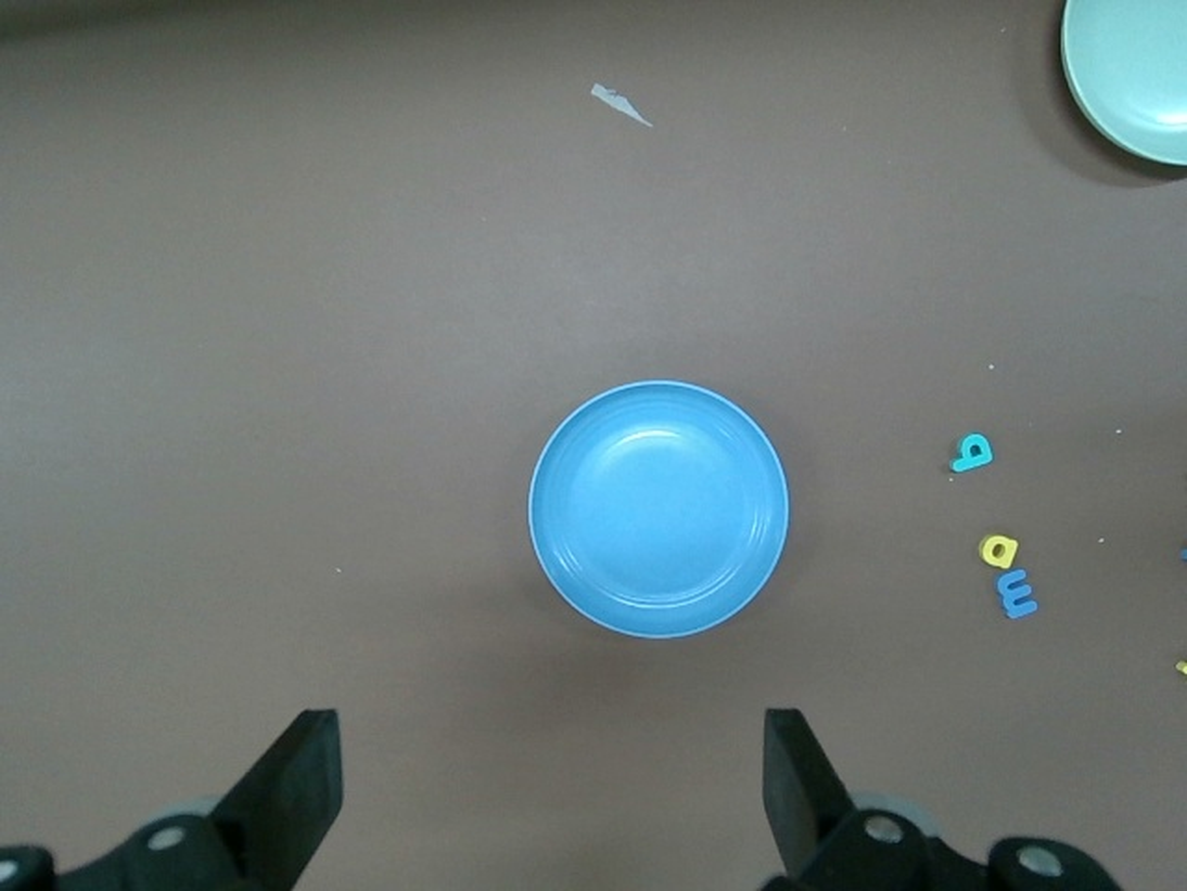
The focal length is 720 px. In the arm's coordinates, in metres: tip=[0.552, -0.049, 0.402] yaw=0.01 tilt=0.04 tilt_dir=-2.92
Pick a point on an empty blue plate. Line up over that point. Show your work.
Empty blue plate: at (659, 509)
Going straight down, the gripper lands at: (605, 484)
Error right in the image ≈ 0.042 m
Error up in the image ≈ -0.020 m
Image right, in the arm's axes = (cos(yaw), sin(yaw)) = (cos(0.01), sin(0.01)) = (1.000, 0.010)
Image up, in the arm's axes = (-sin(yaw), cos(yaw)) = (-0.010, 1.000)
Move = error right × image right + error up × image up = 0.042 × (1.000, 0.010) + (-0.020) × (-0.010, 1.000) = (0.042, -0.020) m
Target = tip + move = (0.552, -0.049) + (0.042, -0.020) = (0.594, -0.069) m
Length of the move = √(0.042² + (-0.020)²) = 0.047 m
Lined up before moving (within 0.02 m)? 0.047 ≥ 0.02, so no
